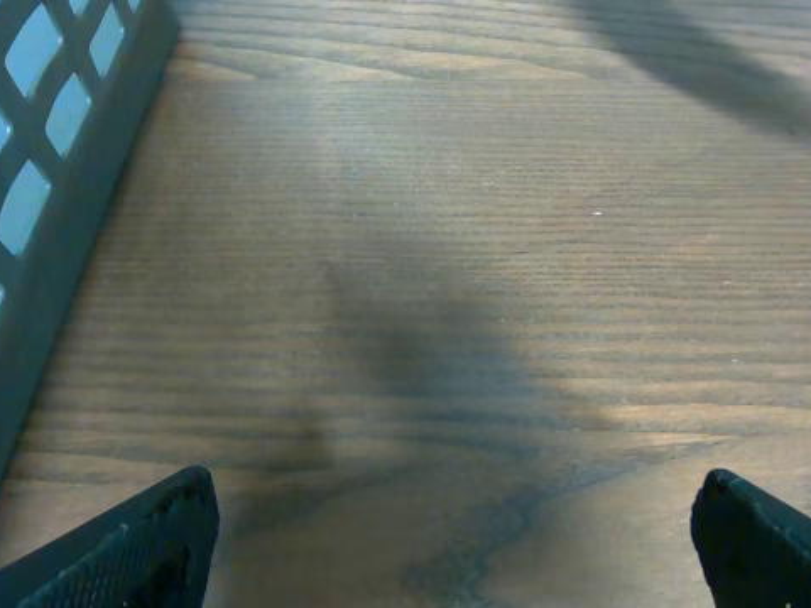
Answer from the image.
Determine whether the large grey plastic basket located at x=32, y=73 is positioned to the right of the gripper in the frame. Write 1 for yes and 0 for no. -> 0
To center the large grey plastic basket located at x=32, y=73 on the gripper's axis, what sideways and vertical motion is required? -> Go 11.2 centimeters to the left and 6.4 centimeters up.
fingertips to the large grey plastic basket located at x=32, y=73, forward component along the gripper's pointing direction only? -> 8.8 centimeters from the fingertips.
